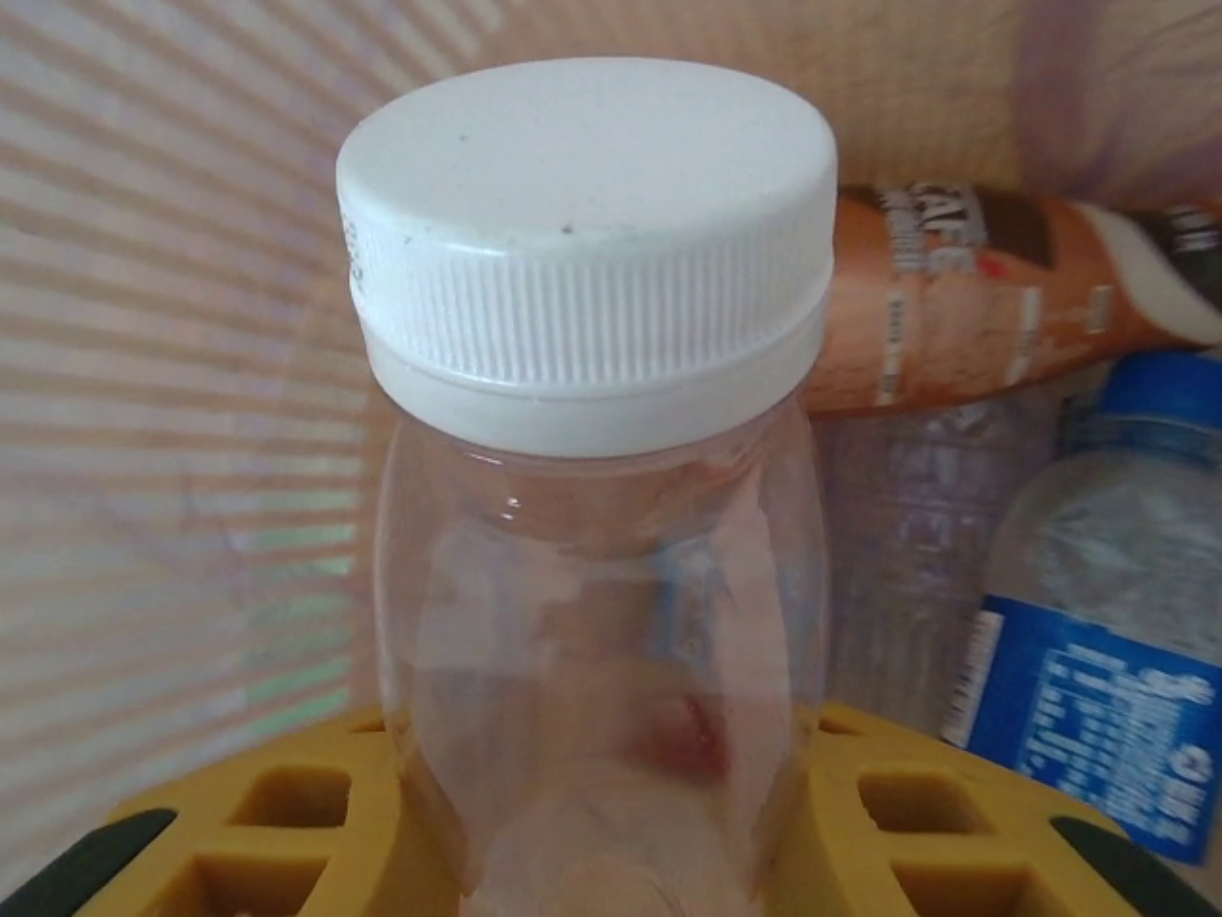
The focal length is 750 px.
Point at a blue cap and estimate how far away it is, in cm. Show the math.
Pixel: (1173, 386)
Edges: (1158, 418), (1167, 352)
Apparent size = √((1167 − 1158)² + (418 − 352)²) = 67 px
Physical size ≈ 1.7 cm
Depth = focal length × physical size ÷ apparent size = 750 × 1.7 ÷ 67 = 19.0 cm
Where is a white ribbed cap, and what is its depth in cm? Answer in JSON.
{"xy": [592, 239], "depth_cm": 5.0}
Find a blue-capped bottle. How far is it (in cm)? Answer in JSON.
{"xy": [1089, 692], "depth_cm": 17.3}
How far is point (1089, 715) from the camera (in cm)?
17.2
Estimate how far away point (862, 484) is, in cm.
24.1
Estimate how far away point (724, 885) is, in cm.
6.4
